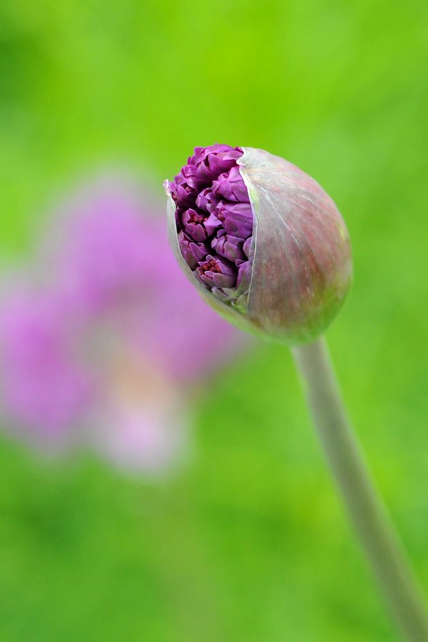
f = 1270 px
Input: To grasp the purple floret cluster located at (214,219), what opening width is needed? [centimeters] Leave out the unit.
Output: 1.4
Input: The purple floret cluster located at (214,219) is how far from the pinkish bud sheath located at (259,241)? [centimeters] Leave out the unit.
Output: 1.0
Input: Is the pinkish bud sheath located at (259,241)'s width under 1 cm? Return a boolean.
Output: False
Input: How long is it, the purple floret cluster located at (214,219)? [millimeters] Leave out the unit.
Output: 28
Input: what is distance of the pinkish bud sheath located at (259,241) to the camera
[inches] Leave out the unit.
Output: 9.0
